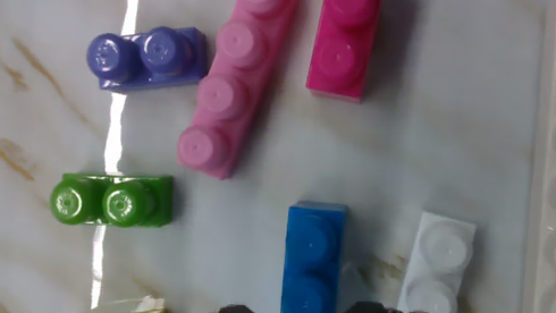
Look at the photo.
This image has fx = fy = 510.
The purple brick located at [146, 57] sits 29.7cm from the camera.
The photo places the magenta brick located at [345, 28] at a depth of 27.0cm.
The depth at the white brick located at [438, 267] is 27.5cm.
The 3D distance between the spot at pixel [514, 280] and the white brick located at [438, 267] comes to 6.5cm.
Looking through the camera, the green brick located at [111, 200] is about 30.2cm away.
